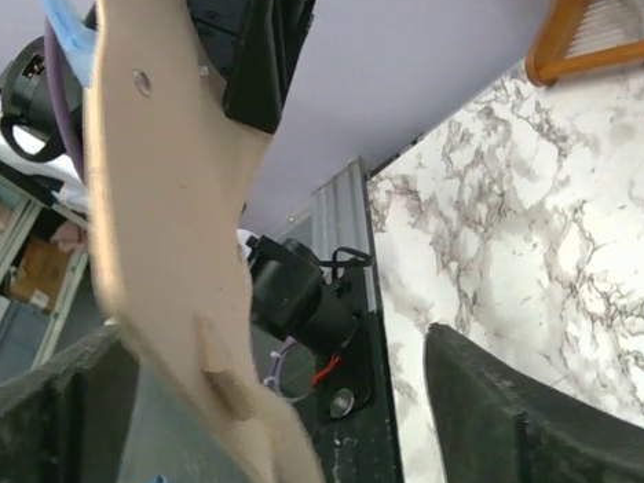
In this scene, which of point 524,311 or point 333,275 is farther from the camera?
point 333,275

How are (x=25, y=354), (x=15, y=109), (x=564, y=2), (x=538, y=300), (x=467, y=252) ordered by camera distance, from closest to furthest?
(x=15, y=109), (x=538, y=300), (x=467, y=252), (x=564, y=2), (x=25, y=354)

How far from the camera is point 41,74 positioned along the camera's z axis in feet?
1.027

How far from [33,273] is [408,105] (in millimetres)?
2146

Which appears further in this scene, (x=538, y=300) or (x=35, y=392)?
(x=538, y=300)

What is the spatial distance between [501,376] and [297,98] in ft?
2.305

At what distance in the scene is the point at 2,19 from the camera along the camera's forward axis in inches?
26.94

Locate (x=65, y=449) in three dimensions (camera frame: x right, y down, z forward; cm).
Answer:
(-4.4, 3.6, 9.9)

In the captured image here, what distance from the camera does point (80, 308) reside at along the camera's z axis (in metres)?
2.513

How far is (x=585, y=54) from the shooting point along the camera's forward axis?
57.9 cm

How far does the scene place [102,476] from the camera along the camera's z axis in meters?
0.118

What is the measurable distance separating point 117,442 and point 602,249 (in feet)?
1.419

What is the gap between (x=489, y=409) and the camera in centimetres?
9.7

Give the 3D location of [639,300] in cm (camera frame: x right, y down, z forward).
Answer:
(22.2, 4.2, 42.4)

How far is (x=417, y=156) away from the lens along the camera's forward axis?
28.92 inches

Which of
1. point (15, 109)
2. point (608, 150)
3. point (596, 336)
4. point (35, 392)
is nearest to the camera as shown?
point (35, 392)

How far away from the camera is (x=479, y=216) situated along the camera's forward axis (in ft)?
1.950

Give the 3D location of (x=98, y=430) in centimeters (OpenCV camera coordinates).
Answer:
(-4.4, 3.7, 11.6)

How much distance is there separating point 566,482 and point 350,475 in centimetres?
49.1

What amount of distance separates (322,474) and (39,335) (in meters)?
2.048

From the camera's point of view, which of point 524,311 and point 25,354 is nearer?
point 524,311

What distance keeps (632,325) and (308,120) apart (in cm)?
49.4

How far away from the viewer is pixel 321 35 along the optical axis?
719 millimetres
